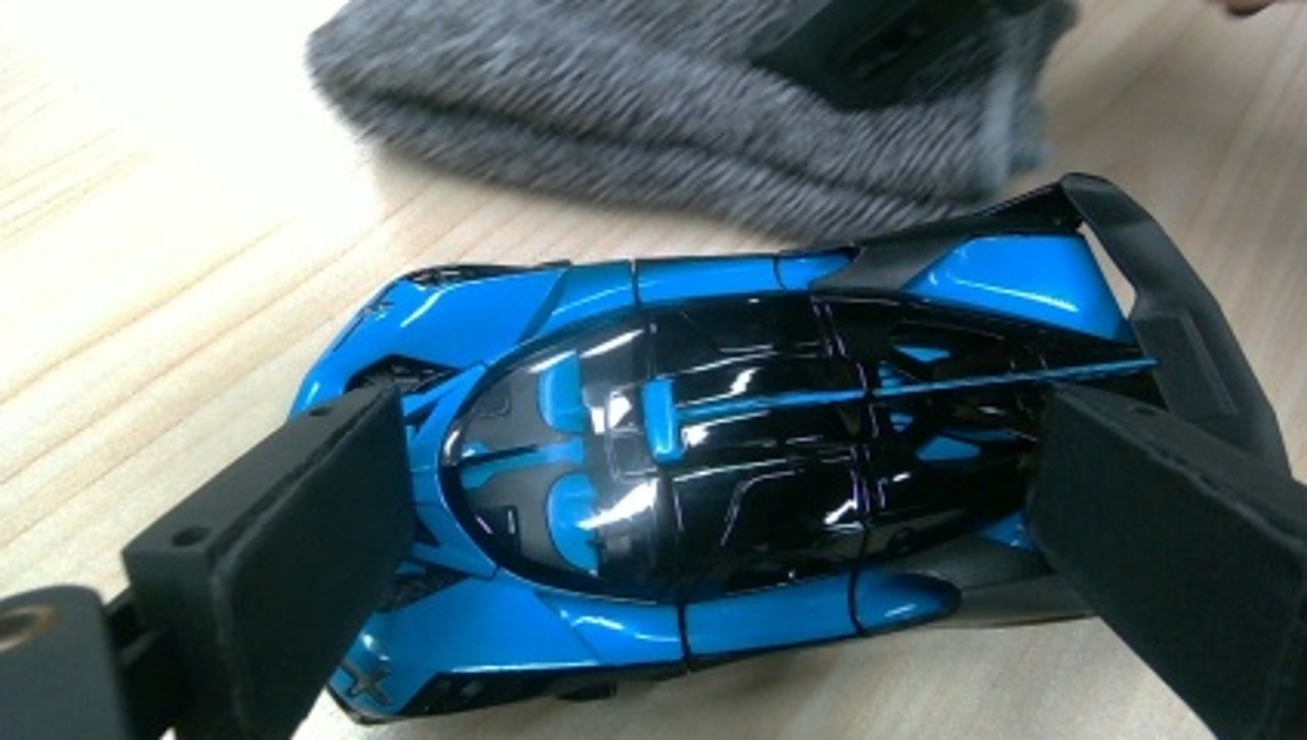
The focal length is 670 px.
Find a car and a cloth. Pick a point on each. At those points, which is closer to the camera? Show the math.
Car: at (722, 436), depth ~ 9.2 cm
Cloth: at (602, 100), depth ~ 13.8 cm
Comparison: 9.2 < 13.8
Answer: car
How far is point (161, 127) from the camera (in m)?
0.15
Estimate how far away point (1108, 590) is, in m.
0.07
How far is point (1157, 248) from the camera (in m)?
0.11
